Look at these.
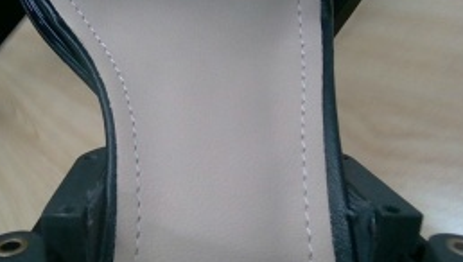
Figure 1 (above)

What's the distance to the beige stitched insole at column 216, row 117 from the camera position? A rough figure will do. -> About 8 centimetres
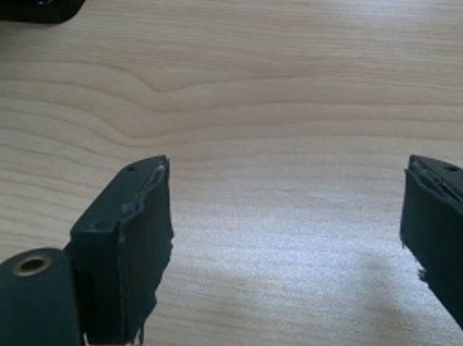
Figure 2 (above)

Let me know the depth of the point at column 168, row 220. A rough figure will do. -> About 9 centimetres
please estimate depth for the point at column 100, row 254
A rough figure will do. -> About 7 centimetres
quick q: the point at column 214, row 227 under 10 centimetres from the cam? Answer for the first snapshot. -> Yes
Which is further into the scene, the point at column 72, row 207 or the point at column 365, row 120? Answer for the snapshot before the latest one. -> The point at column 365, row 120
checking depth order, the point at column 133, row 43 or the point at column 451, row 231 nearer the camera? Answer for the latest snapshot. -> The point at column 451, row 231
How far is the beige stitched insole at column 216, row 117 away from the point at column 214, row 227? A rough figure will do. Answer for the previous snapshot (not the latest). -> About 2 centimetres
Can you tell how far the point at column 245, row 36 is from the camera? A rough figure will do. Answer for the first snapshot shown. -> About 9 centimetres
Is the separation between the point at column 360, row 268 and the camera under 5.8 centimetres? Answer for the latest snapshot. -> No
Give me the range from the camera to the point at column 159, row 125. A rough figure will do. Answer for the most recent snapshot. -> About 18 centimetres
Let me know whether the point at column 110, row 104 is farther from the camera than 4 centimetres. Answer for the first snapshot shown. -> Yes
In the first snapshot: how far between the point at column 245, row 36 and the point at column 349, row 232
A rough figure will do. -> About 4 centimetres
